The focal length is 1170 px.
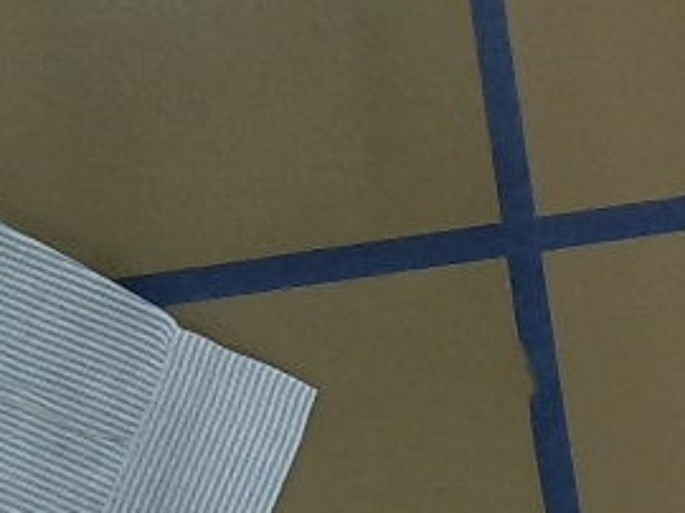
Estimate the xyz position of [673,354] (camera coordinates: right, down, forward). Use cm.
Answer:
(9.3, 2.8, 33.9)

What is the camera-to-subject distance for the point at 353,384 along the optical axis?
0.333 m

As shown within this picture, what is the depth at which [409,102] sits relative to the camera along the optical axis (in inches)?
13.49

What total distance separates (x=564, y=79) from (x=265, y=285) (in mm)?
104

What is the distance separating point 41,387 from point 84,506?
3.6 centimetres

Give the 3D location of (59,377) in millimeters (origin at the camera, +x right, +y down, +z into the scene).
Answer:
(-80, 34, 326)

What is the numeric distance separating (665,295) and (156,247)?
146 millimetres

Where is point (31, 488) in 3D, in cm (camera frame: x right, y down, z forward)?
(-8.7, 6.5, 32.2)

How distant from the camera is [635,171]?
34.4 cm

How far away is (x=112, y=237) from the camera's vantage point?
33.5cm

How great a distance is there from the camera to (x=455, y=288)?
1.108 ft

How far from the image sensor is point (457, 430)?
1.093 ft

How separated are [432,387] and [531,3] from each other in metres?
0.114

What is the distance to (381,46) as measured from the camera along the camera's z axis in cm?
34.4

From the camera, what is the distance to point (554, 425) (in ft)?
1.098

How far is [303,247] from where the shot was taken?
337 mm

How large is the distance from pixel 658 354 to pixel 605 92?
0.250 ft

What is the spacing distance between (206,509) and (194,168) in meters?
0.097
